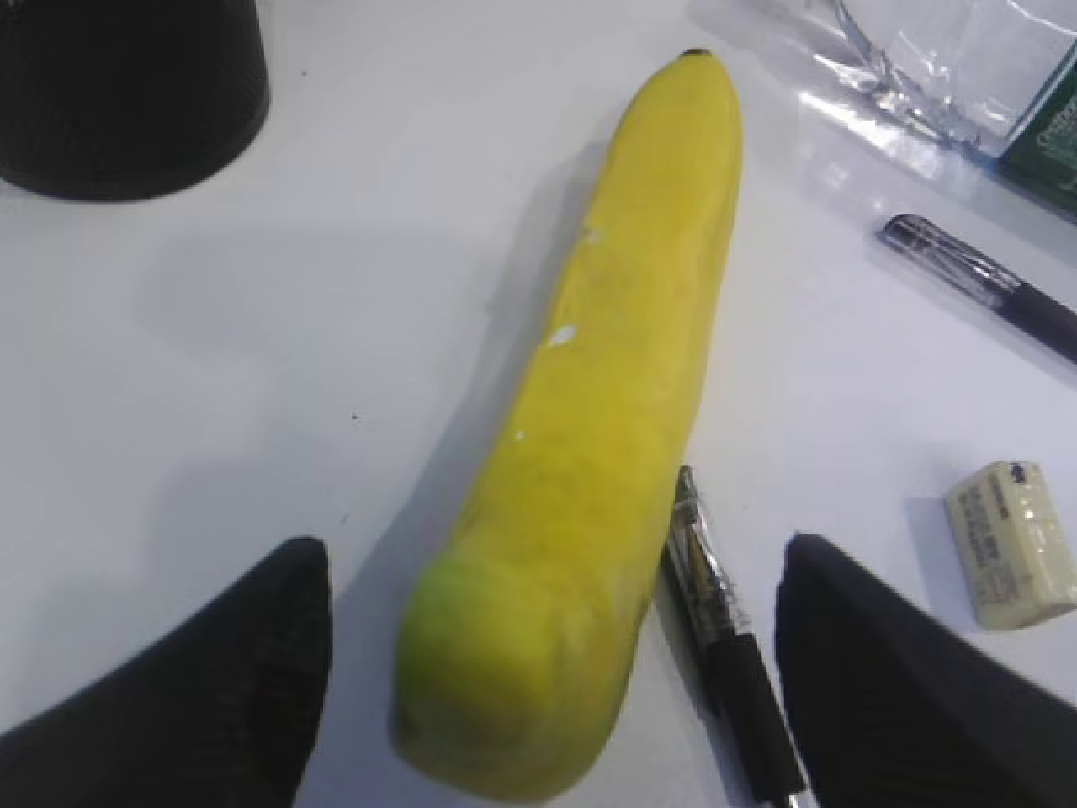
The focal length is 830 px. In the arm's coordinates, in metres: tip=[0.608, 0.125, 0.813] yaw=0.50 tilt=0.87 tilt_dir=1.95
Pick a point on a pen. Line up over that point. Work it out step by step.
Pen: at (737, 689)
Spot straight below the gripper: (554, 594)
Gap right in the picture ~ 0.044 m
Gap up in the picture ~ -0.005 m
Picture right, in the arm's axes = (cos(yaw), sin(yaw)) = (cos(0.50), sin(0.50)) = (0.878, 0.479)
Picture up, in the arm's axes = (-sin(yaw), cos(yaw)) = (-0.479, 0.878)
Move = gap right * picture right + gap up * picture up = 0.044 * (0.878, 0.479) + (-0.005) * (-0.479, 0.878) = (0.041, 0.017) m
Goal = tip + move = (0.608, 0.125) + (0.041, 0.017) = (0.649, 0.142) m
Length of the move = sqrt(0.041**2 + 0.017**2) = 0.044 m
Lined up to begin with (within 0.02 m)? 0.044 >= 0.02, so no
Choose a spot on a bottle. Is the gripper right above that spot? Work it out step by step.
Bottle: at (978, 71)
Spot straight below the gripper: (554, 594)
Gap right in the picture ~ 0.133 m
Gap up in the picture ~ 0.168 m
Picture right, in the arm's axes = (cos(yaw), sin(yaw)) = (cos(0.50), sin(0.50)) = (0.878, 0.479)
Picture up, in the arm's axes = (-sin(yaw), cos(yaw)) = (-0.479, 0.878)
Move = gap right * picture right + gap up * picture up = 0.133 * (0.878, 0.479) + 0.168 * (-0.479, 0.878) = (0.036, 0.211) m
Goal = tip + move = (0.608, 0.125) + (0.036, 0.211) = (0.644, 0.336) m
Length of the move = sqrt(0.036**2 + 0.211**2) = 0.214 m
Lined up (within 0.02 m)? 0.214 >= 0.02, so no
